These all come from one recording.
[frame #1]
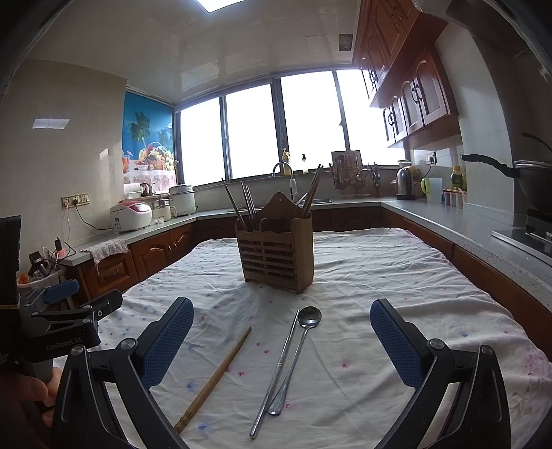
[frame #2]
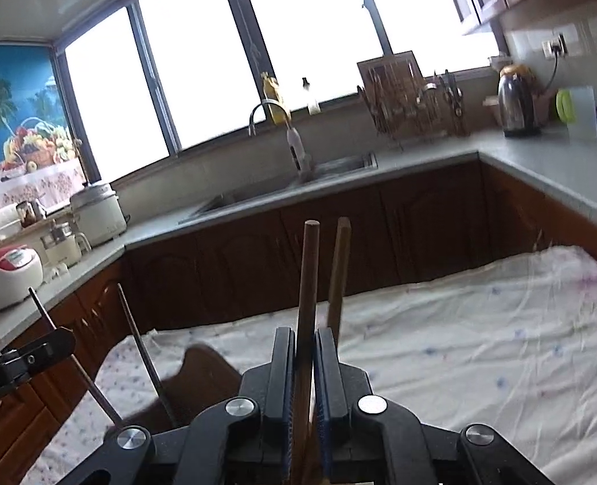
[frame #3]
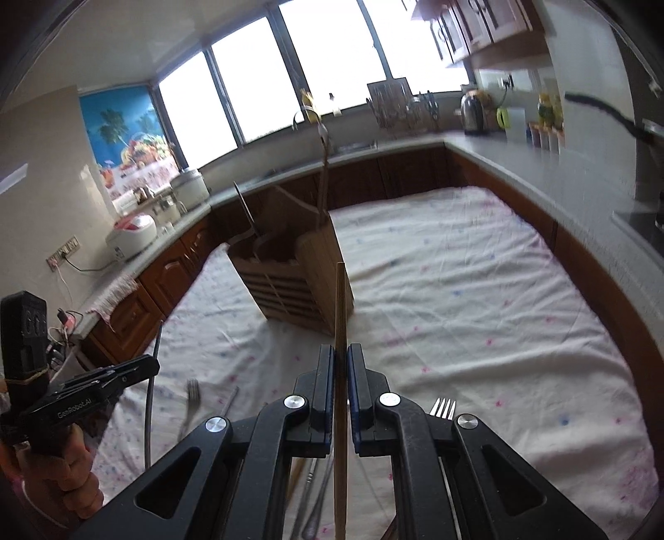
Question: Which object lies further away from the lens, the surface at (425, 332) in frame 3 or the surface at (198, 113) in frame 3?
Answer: The more distant is the surface at (198, 113) in frame 3.

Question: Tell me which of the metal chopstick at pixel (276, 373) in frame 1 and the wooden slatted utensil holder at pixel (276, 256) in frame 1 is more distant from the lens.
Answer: Probably the wooden slatted utensil holder.

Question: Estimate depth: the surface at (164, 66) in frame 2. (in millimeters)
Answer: Approximately 1829 millimeters.

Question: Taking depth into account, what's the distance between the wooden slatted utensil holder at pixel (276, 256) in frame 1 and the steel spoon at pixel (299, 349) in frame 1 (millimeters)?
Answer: Best guess: 193 millimeters.

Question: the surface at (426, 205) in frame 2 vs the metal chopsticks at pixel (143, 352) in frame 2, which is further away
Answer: The surface at (426, 205) in frame 2 is the farther one.

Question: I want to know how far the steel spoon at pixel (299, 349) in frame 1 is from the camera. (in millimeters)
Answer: That's 239 millimeters.

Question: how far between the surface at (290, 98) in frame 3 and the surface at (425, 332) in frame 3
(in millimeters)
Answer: Roughly 2066 millimeters.

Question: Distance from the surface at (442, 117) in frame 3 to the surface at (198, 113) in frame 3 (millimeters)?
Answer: I get 2031 millimeters.

